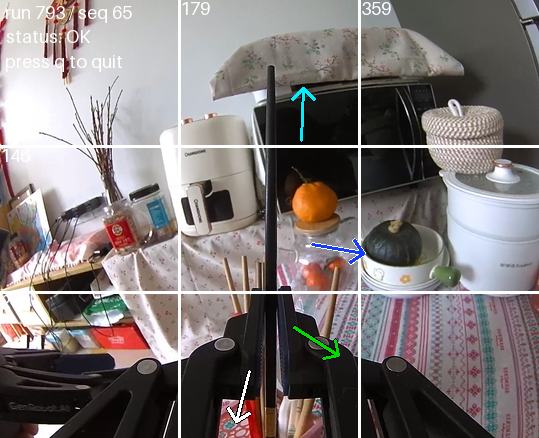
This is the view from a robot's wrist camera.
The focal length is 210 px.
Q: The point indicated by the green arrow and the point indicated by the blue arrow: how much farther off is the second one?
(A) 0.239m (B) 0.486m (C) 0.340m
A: C
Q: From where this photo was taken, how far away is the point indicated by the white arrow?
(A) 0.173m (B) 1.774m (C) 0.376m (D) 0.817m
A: A
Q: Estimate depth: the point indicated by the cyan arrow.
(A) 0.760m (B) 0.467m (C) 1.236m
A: B
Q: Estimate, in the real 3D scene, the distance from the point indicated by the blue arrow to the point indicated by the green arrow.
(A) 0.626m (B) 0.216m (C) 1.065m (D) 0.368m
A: D
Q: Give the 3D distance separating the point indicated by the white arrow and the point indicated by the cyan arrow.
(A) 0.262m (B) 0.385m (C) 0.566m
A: C
